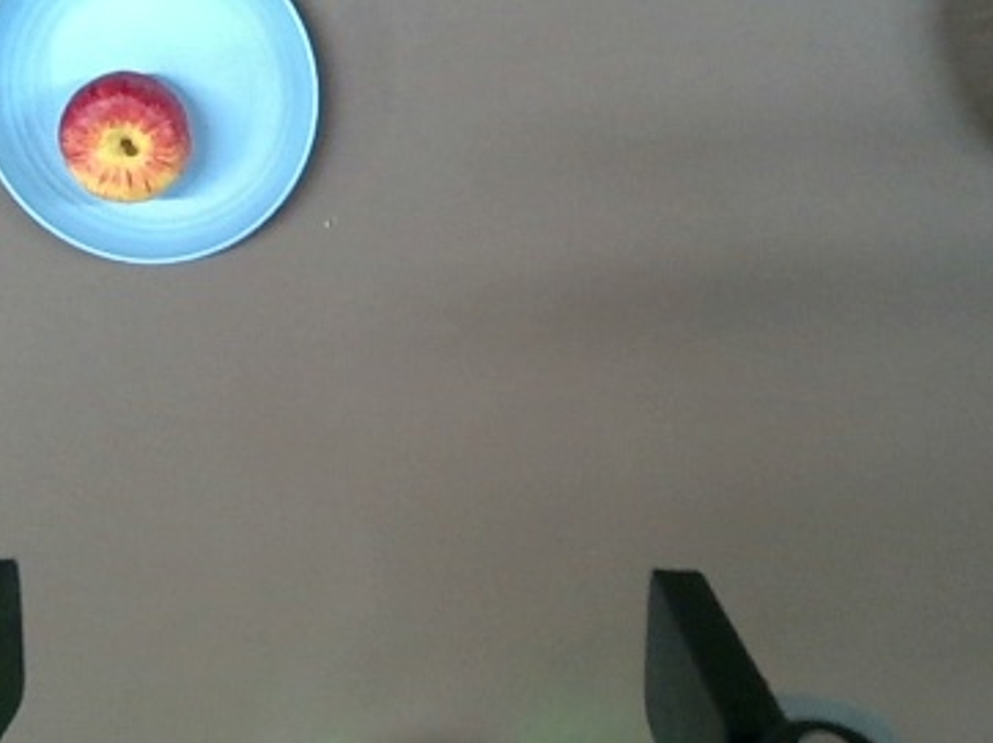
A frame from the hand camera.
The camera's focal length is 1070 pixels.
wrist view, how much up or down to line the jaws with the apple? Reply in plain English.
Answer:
0.083 m up relative to the gripper axis.
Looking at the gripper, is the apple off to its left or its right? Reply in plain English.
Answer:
Confirmed: left.
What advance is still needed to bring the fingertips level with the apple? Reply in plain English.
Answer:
0.416 m in the pointing direction.
